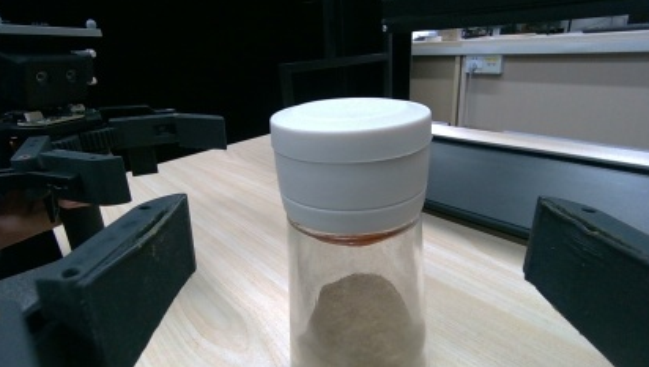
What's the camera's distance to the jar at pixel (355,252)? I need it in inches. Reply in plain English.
The distance between the lens and the jar at pixel (355,252) is 4.5 in.
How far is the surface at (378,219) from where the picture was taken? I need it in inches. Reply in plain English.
The surface at (378,219) appears at a camera distance of 4.3 in.
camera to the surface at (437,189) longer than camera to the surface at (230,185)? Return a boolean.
false
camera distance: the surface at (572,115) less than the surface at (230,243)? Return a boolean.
false
